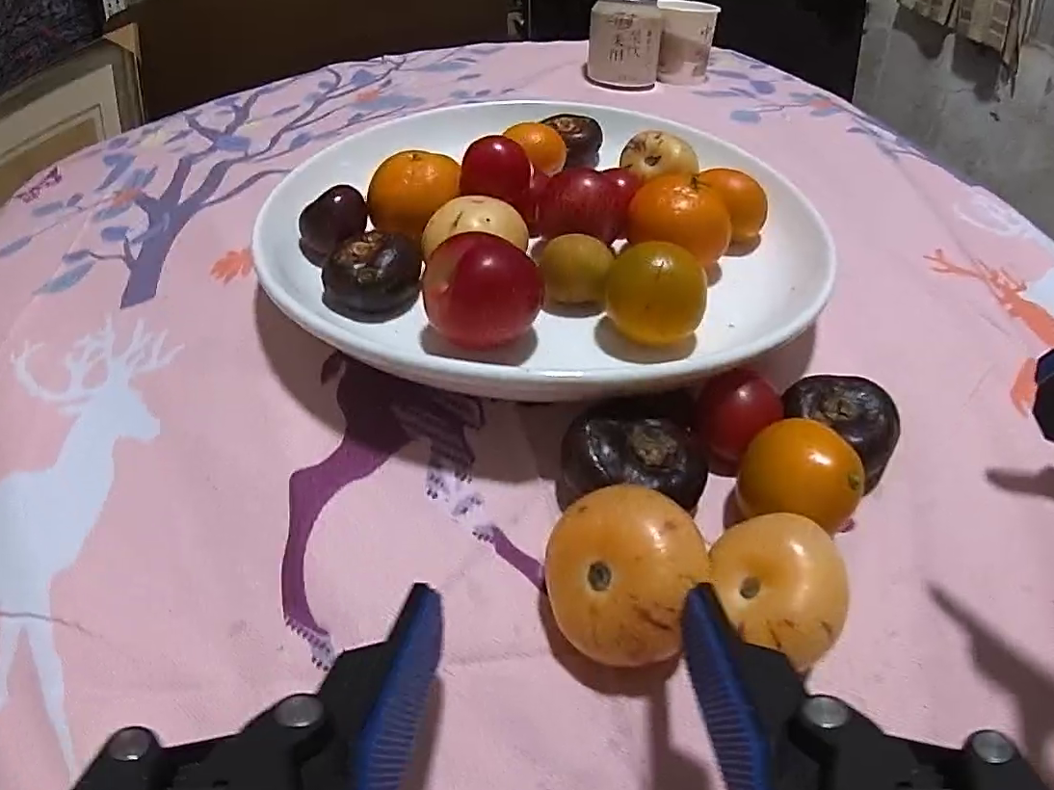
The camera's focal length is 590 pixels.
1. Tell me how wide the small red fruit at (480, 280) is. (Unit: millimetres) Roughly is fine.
40 mm
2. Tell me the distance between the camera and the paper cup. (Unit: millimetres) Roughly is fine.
433 mm
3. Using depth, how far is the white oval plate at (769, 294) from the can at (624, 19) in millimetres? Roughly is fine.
357 mm
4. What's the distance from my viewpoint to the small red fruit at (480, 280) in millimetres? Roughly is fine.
181 mm
